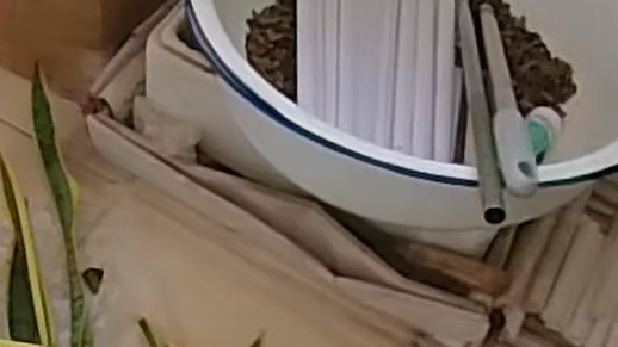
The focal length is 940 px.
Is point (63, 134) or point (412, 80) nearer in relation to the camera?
point (412, 80)

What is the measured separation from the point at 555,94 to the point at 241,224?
291 millimetres

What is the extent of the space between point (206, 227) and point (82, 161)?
0.496ft

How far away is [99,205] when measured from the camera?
908mm

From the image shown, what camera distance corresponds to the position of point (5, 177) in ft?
2.909

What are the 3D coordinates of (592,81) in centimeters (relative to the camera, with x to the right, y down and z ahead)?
(22.0, -7.5, 79.5)

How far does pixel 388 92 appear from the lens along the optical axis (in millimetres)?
743

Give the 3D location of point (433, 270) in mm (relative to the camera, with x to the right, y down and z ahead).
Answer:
(101, 80, 841)

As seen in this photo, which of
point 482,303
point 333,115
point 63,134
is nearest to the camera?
point 333,115

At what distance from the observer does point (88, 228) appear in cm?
88.9

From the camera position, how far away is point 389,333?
87.0 centimetres

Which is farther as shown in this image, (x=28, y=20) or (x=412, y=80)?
(x=28, y=20)

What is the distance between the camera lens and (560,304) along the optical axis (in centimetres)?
89.5

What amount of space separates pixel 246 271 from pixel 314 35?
0.770ft

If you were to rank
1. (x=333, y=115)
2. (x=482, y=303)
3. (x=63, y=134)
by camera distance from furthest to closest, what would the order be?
1. (x=63, y=134)
2. (x=482, y=303)
3. (x=333, y=115)

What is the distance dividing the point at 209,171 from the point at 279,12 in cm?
17.0

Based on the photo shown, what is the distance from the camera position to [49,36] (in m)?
0.912

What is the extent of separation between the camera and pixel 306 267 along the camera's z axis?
0.876 meters

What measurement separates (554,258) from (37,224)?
1.543ft

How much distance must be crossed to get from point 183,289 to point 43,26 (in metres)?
0.292

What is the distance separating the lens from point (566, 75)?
2.641 ft

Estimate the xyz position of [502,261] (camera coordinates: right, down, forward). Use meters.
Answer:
(0.158, 0.072, 0.846)
